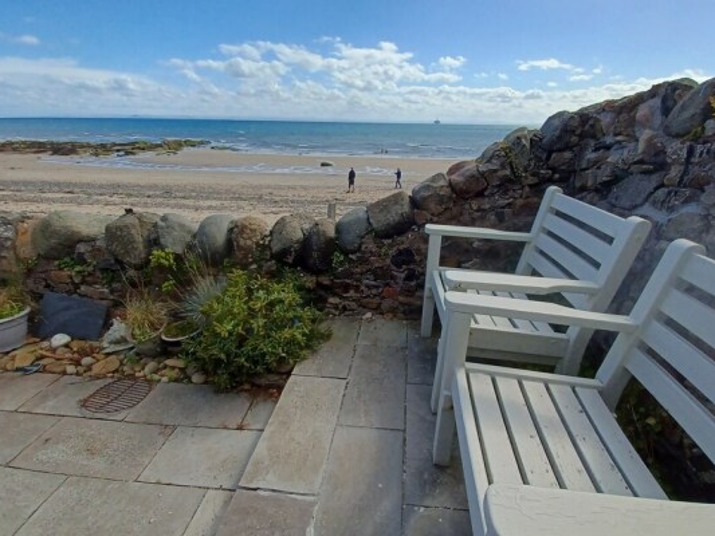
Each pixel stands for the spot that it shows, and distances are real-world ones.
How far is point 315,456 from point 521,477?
1006mm

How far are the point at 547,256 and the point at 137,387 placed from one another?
262 cm

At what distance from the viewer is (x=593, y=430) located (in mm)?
1336

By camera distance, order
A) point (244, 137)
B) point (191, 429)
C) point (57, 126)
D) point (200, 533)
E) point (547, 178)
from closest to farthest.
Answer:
point (200, 533), point (191, 429), point (547, 178), point (244, 137), point (57, 126)

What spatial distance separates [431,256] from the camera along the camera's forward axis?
2.60m

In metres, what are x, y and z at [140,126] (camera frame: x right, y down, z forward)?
(-33.36, -21.82, 64.31)

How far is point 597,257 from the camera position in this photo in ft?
6.02

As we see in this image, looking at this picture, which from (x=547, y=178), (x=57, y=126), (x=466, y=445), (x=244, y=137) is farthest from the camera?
(x=57, y=126)

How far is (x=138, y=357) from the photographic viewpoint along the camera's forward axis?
2850 millimetres

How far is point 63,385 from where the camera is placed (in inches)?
103

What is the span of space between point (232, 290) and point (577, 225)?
7.04ft

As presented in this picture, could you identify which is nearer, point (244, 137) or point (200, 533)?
point (200, 533)

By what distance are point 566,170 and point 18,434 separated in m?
3.59

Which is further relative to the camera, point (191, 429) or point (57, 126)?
point (57, 126)

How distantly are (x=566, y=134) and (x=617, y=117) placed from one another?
0.30 metres

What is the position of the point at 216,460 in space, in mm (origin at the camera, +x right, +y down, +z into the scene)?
(-669, 919, 1976)

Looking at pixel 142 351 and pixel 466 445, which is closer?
pixel 466 445

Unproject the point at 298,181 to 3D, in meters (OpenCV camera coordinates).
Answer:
(-2.28, -3.38, 15.97)

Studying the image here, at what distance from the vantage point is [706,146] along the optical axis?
183 centimetres

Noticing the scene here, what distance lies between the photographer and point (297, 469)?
1.79 metres

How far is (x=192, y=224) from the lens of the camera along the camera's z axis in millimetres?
3155

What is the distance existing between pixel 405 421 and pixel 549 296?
51.9 inches

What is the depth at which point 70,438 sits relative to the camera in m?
2.15
